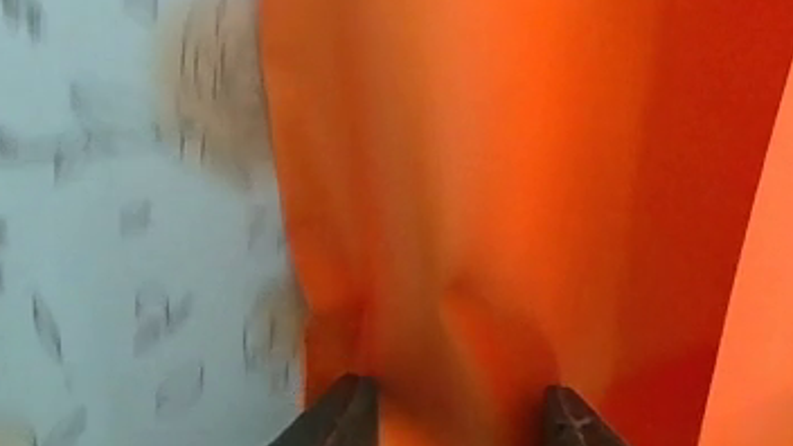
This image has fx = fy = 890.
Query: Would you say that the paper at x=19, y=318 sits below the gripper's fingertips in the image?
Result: no
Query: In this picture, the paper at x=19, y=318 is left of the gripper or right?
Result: left
